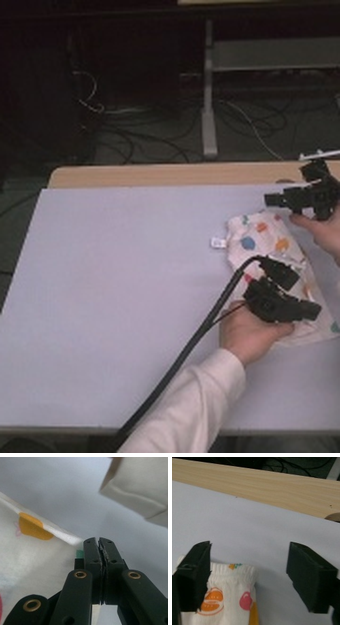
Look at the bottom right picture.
- Say how much deeper the spot at (268, 563) sits than the cloth at (233, 590). Answer in centimeters.
- 3.6 centimeters more distance.
- Say how much deeper the spot at (286, 517) sits than the spot at (307, 572). Answer in centimeters.
- 11.9 centimeters more distance.
- Say how much deeper the spot at (219, 573) sits than the spot at (299, 551). Answer in centimeters.
- 5.6 centimeters more distance.
